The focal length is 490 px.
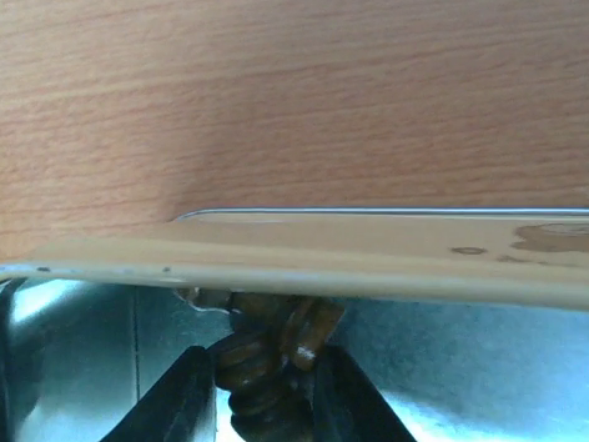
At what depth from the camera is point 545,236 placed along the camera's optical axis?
2.92 inches

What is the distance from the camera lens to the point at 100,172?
11.6cm

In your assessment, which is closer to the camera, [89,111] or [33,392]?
[33,392]

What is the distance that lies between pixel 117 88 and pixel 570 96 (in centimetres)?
9.5

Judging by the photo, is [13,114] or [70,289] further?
[13,114]

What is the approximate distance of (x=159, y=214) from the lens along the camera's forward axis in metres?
0.113

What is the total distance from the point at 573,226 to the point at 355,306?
0.140 feet

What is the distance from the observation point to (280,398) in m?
0.087

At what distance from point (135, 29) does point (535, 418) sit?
0.118 m

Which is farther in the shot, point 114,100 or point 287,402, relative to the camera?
point 114,100

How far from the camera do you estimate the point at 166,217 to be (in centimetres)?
11.3

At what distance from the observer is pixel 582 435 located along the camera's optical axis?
0.316ft

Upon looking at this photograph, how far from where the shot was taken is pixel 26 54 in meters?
0.117

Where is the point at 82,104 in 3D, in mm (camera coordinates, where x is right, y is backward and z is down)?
(-52, -115, -28)

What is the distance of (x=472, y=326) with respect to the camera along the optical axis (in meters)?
0.098

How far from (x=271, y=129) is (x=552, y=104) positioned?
0.054m

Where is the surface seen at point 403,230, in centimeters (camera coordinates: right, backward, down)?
(1.7, -7.6, 0.1)

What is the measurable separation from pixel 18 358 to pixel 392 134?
78 millimetres

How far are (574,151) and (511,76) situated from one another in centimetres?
1.8

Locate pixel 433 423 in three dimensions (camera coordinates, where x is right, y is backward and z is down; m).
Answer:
(0.028, -0.103, 0.041)

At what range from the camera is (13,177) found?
0.401 ft
